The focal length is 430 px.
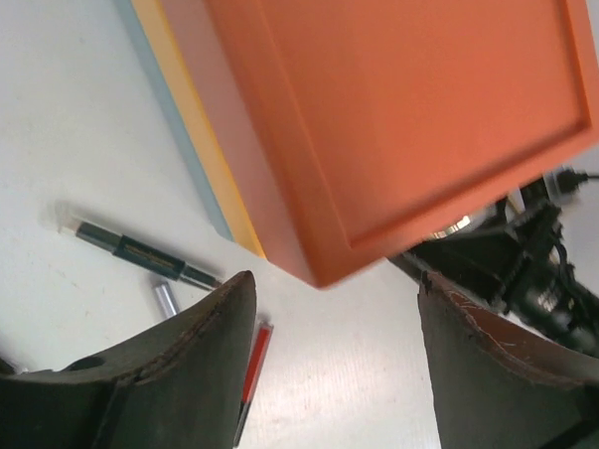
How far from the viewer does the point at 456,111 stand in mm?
159

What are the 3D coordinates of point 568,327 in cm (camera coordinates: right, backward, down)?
(20.5, -30.5, 7.9)

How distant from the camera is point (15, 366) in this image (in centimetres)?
31.1

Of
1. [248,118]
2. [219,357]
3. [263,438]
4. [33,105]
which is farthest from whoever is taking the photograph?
[263,438]

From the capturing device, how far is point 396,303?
16.22 inches

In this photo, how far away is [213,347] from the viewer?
100mm

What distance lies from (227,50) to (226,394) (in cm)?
10.0

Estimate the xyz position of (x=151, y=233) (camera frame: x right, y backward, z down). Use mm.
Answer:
(-110, -333, 7)

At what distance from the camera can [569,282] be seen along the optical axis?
0.311 metres

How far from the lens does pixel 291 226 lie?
0.491ft

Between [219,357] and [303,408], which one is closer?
[219,357]

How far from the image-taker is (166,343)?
0.088 m

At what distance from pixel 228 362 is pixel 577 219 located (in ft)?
1.723

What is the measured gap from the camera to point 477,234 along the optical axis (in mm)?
321

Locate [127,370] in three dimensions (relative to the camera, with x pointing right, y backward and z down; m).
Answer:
(-0.027, -0.070, 0.023)

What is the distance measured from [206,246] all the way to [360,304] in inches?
5.97

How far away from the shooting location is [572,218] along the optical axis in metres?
0.490

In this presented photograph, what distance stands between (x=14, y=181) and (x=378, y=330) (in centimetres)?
31.5

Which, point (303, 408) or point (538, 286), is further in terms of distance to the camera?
point (303, 408)

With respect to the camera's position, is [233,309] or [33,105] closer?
[233,309]

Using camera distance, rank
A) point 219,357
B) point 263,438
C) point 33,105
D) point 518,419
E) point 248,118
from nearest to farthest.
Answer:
point 518,419 → point 219,357 → point 248,118 → point 33,105 → point 263,438

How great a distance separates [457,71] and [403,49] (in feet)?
0.082
